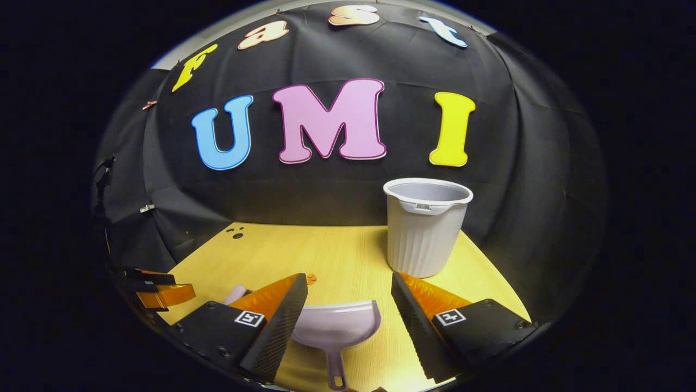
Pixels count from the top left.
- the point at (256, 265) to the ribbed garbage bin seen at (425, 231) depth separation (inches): 5
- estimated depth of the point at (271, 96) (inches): 18
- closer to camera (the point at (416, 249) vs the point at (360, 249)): point at (416, 249)
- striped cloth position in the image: not in the image
